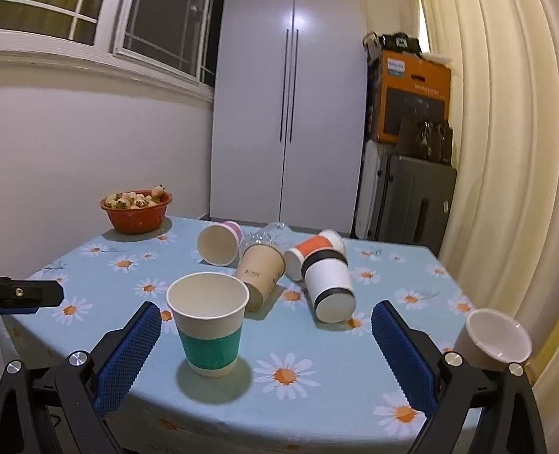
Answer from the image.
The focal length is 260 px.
Is the green-banded cup seen at (208, 325) more in the foreground than pixel (456, 253)? (yes/no) yes
The table seen at (310, 410) and the green-banded cup seen at (208, 325): distance? A rough figure will do. 13 centimetres
i need the depth for the table seen at (310, 410)
A rough figure will do. 20 centimetres
